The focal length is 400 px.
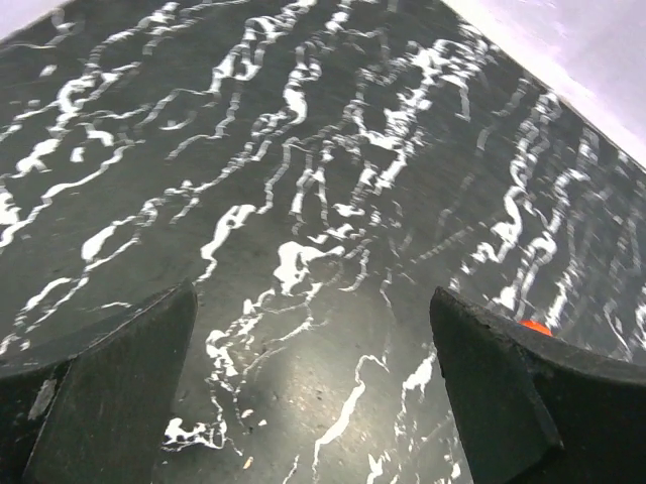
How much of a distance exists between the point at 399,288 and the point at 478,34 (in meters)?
0.314

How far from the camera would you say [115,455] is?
0.301ft

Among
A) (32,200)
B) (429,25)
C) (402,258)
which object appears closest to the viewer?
(32,200)

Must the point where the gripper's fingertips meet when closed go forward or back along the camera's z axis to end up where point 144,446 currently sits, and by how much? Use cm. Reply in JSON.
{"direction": "back", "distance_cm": 4.2}

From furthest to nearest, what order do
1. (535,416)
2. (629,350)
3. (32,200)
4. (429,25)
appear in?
1. (429,25)
2. (629,350)
3. (32,200)
4. (535,416)

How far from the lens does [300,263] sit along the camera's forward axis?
11.42 inches

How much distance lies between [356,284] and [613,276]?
26.9 cm

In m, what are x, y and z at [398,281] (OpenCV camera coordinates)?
(0.064, 0.029, 0.308)

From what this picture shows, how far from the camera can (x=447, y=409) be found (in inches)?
11.36

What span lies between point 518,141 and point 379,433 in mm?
311

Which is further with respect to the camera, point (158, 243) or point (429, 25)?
point (429, 25)

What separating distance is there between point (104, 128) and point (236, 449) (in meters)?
0.235

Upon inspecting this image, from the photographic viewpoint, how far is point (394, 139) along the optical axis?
0.350 metres

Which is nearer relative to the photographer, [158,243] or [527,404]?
[527,404]

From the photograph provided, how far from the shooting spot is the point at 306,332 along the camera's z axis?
0.276 m

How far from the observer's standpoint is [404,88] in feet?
1.224

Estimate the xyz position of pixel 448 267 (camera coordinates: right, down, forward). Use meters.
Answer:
(0.110, 0.019, 0.326)

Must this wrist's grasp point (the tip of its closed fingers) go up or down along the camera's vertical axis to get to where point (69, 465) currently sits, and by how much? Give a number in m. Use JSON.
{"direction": "down", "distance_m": 0.024}

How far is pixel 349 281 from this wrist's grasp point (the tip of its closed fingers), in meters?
0.150

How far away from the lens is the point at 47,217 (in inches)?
9.86

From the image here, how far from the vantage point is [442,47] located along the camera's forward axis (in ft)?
1.334

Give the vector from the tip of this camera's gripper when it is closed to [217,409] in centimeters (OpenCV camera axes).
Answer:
(-5.9, 8.4, 9.6)

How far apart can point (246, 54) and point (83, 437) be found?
0.322m

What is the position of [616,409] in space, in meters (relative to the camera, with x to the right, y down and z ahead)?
(0.043, 0.024, 0.056)

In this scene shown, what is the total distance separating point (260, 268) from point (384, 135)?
0.165 meters

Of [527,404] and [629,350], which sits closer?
[527,404]

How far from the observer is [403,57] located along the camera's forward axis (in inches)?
15.16
